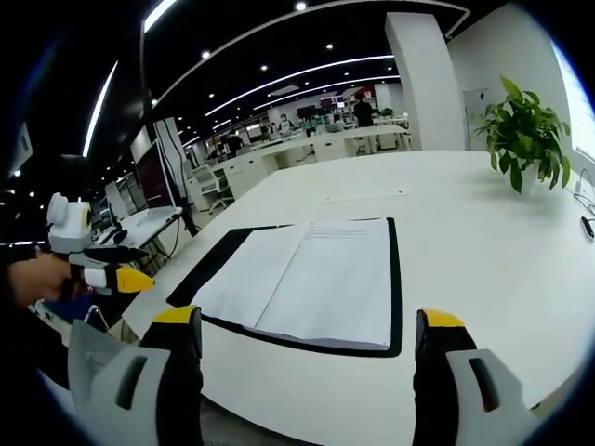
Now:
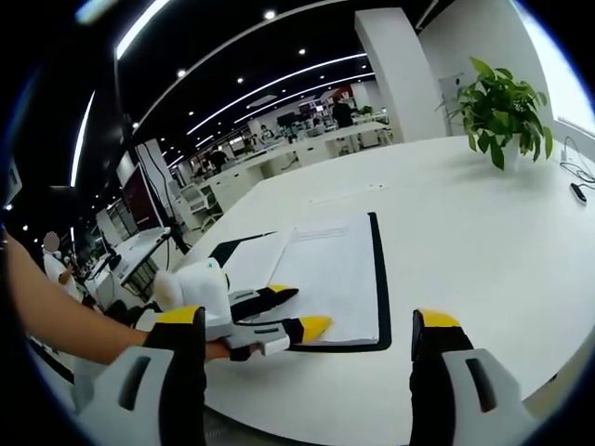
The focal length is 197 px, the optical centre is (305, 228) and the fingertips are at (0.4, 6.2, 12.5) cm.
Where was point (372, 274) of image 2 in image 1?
[387, 280]
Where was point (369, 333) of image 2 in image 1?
[380, 338]
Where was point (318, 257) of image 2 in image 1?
[333, 257]
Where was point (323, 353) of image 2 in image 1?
[331, 355]
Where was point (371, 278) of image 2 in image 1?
[386, 283]
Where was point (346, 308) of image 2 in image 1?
[358, 312]
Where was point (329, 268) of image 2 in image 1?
[344, 268]
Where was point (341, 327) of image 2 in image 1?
[352, 330]
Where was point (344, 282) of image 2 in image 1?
[358, 285]
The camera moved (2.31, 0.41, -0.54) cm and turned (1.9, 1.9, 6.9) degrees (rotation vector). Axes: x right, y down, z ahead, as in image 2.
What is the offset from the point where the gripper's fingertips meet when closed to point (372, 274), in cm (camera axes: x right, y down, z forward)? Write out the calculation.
Same point in image 1: (387, 280)
Lens distortion: too large to triangulate
Estimated depth: about 27.8 cm
Right of the camera: about 10.1 cm
Down from the camera: about 7.0 cm
Offset = (right, down, depth) - fingertips = (10.1, 7.0, 27.8) - (0.4, 6.2, 12.5) = (9.7, 0.8, 15.3) cm
If I closed now, would that point be between the fingertips? no
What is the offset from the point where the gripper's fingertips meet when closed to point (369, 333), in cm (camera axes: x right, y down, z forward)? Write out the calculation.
Same point in image 1: (380, 338)
Lens distortion: too large to triangulate
Estimated depth: about 19.7 cm
Right of the camera: about 7.5 cm
Down from the camera: about 12.2 cm
Offset = (right, down, depth) - fingertips = (7.5, 12.2, 19.7) - (0.4, 6.2, 12.5) = (7.1, 6.0, 7.2) cm
If I closed now, would that point be between the fingertips? no
